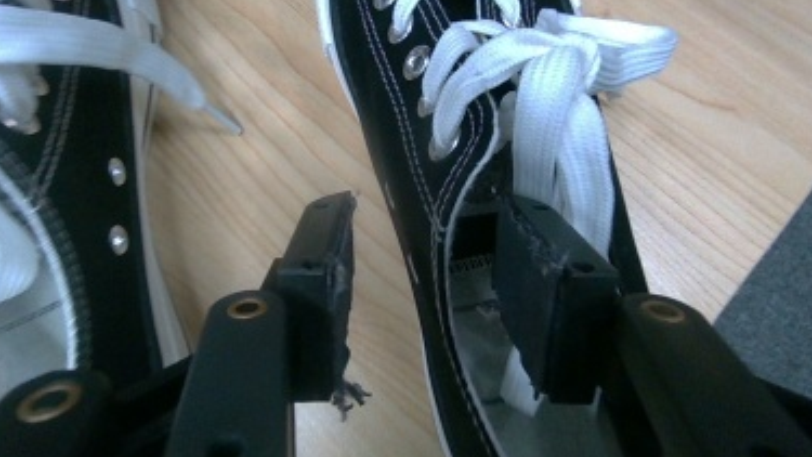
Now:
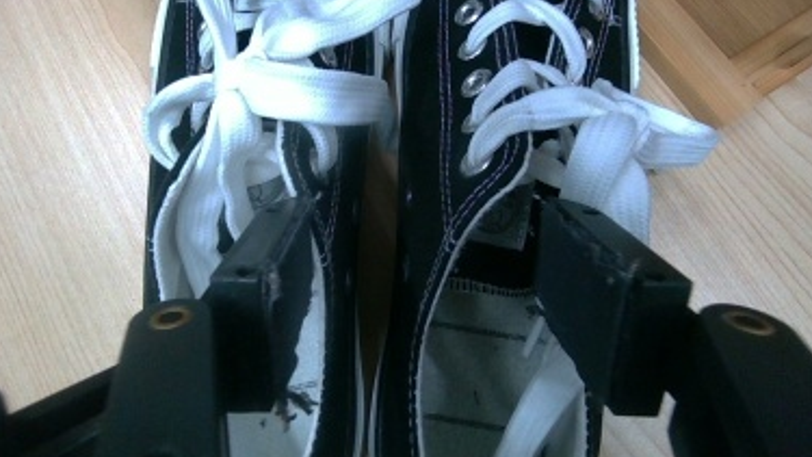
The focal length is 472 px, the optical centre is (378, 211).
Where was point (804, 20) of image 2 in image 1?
out of view
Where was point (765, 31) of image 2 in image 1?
out of view
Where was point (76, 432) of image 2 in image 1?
on the gripper
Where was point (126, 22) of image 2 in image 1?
out of view
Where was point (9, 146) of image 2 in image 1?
out of view
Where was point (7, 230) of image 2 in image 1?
out of view
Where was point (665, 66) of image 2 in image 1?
out of view
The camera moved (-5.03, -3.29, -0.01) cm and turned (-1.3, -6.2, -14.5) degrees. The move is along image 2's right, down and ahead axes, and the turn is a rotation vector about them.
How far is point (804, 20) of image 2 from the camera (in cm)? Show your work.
Same point in image 1: out of view, so can't triangulate
Depth by eye ≈ 19.1 cm
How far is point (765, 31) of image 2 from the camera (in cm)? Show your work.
Same point in image 1: out of view, so can't triangulate
Depth by eye ≈ 19.5 cm
